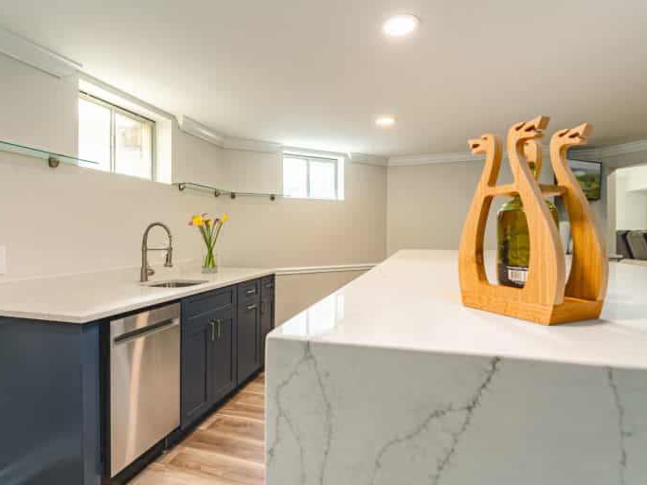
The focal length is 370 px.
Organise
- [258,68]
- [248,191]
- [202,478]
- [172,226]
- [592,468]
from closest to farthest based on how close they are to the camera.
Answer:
[592,468] → [202,478] → [258,68] → [172,226] → [248,191]

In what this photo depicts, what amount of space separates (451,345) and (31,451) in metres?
2.08

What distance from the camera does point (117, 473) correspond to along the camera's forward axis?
177 cm

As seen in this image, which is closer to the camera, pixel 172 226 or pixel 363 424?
pixel 363 424

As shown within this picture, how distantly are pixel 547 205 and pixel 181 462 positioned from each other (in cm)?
223

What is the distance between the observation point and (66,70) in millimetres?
2110

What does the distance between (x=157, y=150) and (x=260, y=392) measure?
85.8 inches

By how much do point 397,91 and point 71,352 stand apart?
246cm

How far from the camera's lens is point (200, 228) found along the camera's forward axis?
3.33 metres

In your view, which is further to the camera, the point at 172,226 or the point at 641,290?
the point at 172,226

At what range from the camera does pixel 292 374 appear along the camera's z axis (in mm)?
512

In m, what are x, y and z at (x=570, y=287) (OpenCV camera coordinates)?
(0.47, 0.08, 0.69)

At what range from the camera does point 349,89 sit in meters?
2.58

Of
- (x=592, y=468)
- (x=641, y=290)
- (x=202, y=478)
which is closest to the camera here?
(x=592, y=468)

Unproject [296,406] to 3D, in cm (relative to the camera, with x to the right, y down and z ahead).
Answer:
(-4, 23, 51)

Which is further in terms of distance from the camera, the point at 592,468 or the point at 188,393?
the point at 188,393

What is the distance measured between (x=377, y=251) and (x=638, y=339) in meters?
4.50

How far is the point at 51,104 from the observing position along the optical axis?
81.5 inches

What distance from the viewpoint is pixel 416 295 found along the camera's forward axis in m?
0.94

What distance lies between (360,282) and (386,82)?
1808mm

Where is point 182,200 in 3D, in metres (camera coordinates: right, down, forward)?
(-1.24, -0.37, 3.23)

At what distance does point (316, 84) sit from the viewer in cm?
251

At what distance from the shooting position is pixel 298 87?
8.41 ft
